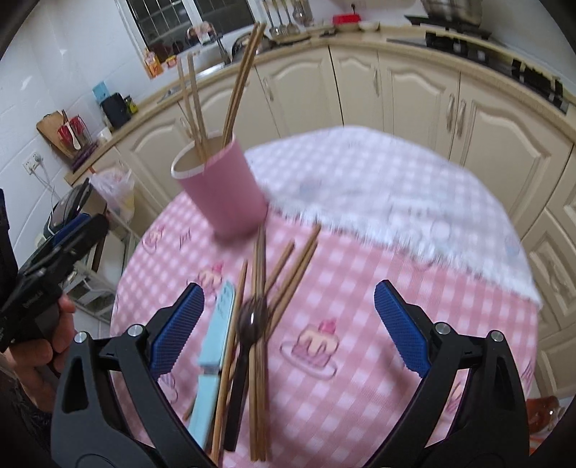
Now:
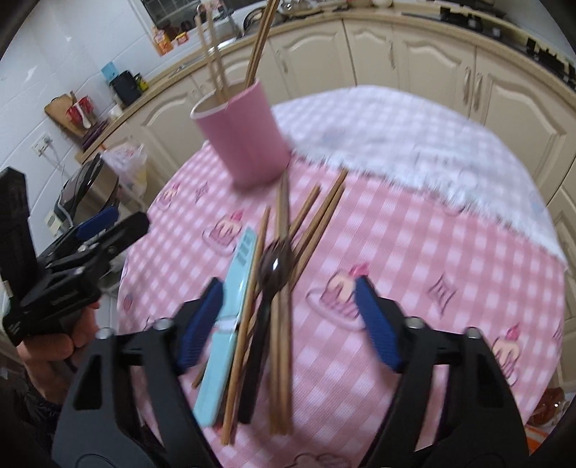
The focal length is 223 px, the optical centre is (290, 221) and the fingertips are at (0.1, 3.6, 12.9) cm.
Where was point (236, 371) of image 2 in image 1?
[220, 408]
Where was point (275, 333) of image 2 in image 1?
[253, 378]
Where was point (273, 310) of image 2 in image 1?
[250, 359]
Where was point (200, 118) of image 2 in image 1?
[180, 178]
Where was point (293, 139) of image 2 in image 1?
[270, 191]
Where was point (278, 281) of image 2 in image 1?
[254, 335]
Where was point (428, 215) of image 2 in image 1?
[396, 272]
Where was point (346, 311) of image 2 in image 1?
[316, 361]
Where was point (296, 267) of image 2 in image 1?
[271, 321]
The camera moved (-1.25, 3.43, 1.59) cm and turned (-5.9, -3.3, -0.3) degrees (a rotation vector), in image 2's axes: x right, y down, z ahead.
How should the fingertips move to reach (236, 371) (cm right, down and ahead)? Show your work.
Same point in image 1: (220, 408)
Lens distortion: too large to triangulate
Depth ≈ 14.4 cm
Right of the camera ≈ -4.3 cm
Down from the camera ≈ 11.9 cm
Offset = (right, down, depth) − fingertips = (-4.3, 11.9, 14.4) − (0.1, 3.6, 12.9) = (-4.4, 8.3, 1.5) cm
Between the fingers? no
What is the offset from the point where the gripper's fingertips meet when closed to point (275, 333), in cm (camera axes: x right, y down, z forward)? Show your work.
Same point in image 1: (253, 378)
Lens distortion: too large to triangulate
Depth ≈ 15.3 cm
Right of the camera ≈ -1.1 cm
Down from the camera ≈ 8.5 cm
Offset = (right, down, depth) − fingertips = (-1.1, 8.5, 15.3) − (0.1, 3.6, 12.9) = (-1.2, 4.9, 2.4) cm
Between the fingers? no
